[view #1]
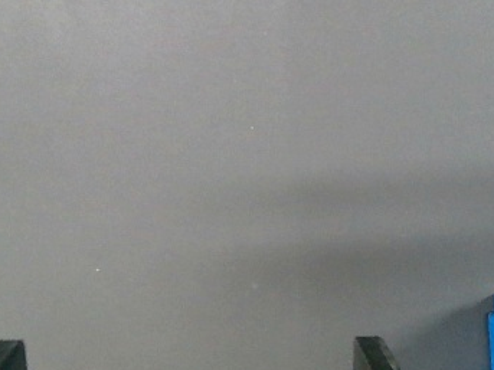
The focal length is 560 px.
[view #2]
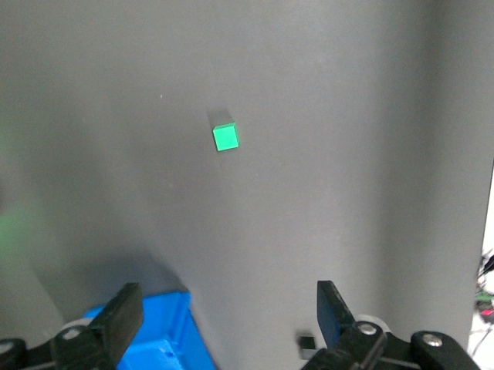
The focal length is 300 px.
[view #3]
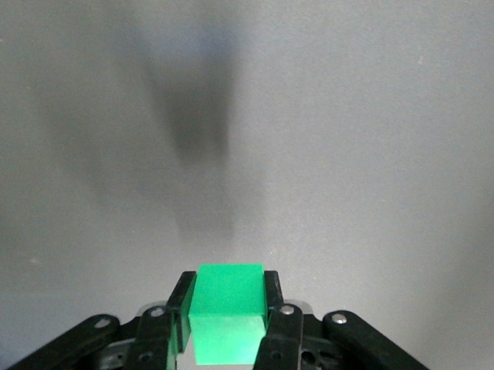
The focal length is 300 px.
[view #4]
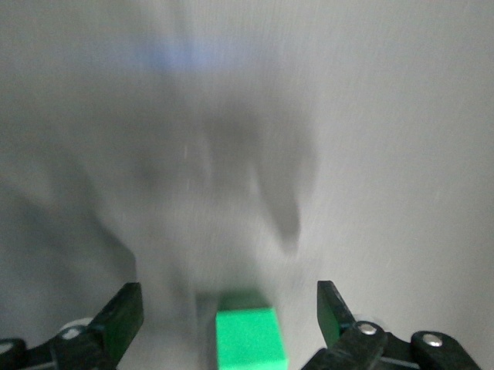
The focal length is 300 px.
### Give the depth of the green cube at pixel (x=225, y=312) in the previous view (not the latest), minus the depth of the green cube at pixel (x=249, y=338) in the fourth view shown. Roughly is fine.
-0.02 metres.

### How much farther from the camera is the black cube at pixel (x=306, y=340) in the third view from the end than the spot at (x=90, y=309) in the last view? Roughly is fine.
0.54 metres.

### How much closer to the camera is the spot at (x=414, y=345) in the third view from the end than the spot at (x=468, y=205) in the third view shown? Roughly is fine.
0.14 metres.

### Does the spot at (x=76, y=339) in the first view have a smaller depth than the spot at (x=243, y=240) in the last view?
No.

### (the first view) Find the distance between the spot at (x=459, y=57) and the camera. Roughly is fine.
0.53 metres.

